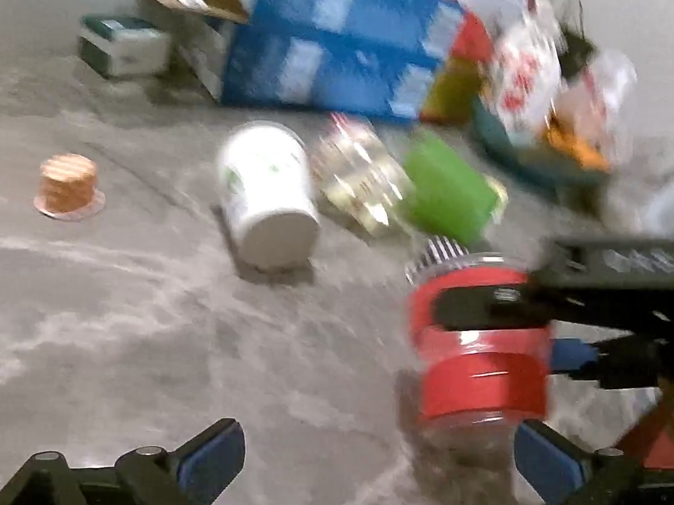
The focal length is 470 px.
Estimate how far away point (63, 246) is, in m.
0.243
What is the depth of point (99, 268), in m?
0.243
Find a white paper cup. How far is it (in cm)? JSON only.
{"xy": [265, 186], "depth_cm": 26.7}
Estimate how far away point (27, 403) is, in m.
0.168
